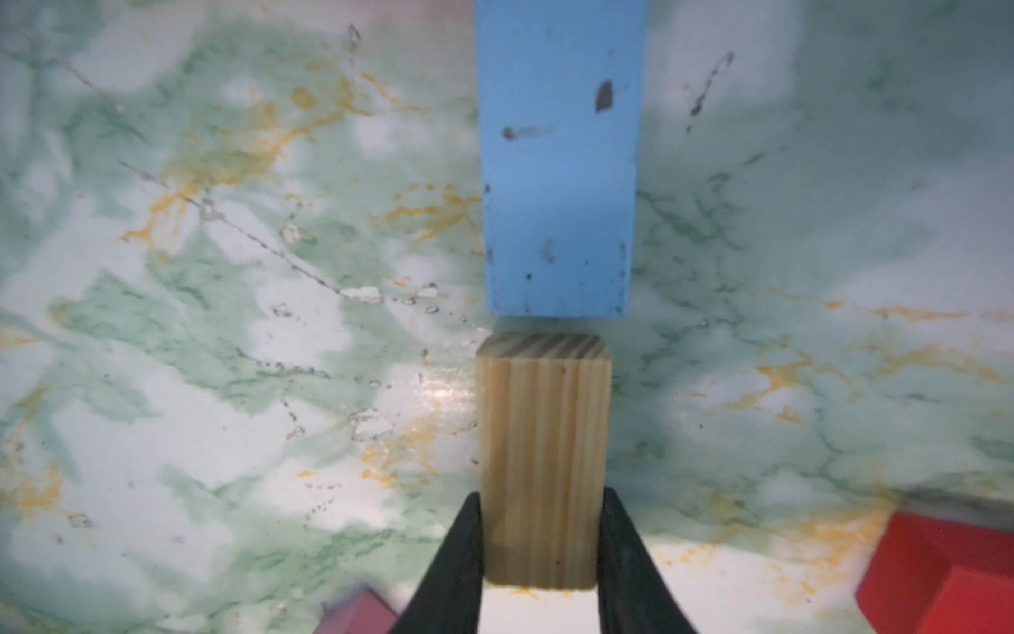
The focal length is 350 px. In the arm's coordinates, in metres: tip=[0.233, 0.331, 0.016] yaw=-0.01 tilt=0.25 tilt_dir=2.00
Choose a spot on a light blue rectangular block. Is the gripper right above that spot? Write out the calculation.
Light blue rectangular block: at (556, 164)
Spot straight below the gripper: (528, 512)
Offset right in the image ≈ 0.005 m
Offset up in the image ≈ 0.081 m
Image right, in the arm's axes = (cos(yaw), sin(yaw)) = (cos(-0.01), sin(-0.01)) = (1.000, -0.010)
Image up, in the arm's axes = (-sin(yaw), cos(yaw)) = (0.010, 1.000)
Move = offset right * image right + offset up * image up = 0.005 * (1.000, -0.010) + 0.081 * (0.010, 1.000) = (0.006, 0.081) m
New position = tip + move = (0.233, 0.331) + (0.006, 0.081) = (0.239, 0.412) m
Distance to move = sqrt(0.006^2 + 0.081^2) = 0.081 m
Lined up (within 0.02 m)? 0.081 >= 0.02, so no
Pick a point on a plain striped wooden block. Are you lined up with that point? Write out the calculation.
Plain striped wooden block: at (543, 455)
Spot straight below the gripper: (528, 512)
Offset right in the image ≈ 0.004 m
Offset up in the image ≈ 0.025 m
Image right, in the arm's axes = (cos(yaw), sin(yaw)) = (cos(-0.01), sin(-0.01)) = (1.000, -0.010)
Image up, in the arm's axes = (-sin(yaw), cos(yaw)) = (0.010, 1.000)
Move = offset right * image right + offset up * image up = 0.004 * (1.000, -0.010) + 0.025 * (0.010, 1.000) = (0.004, 0.025) m
New position = tip + move = (0.233, 0.331) + (0.004, 0.025) = (0.237, 0.356) m
Distance to move = sqrt(0.004^2 + 0.025^2) = 0.025 m
Lined up (within 0.02 m)? 0.025 >= 0.02, so no
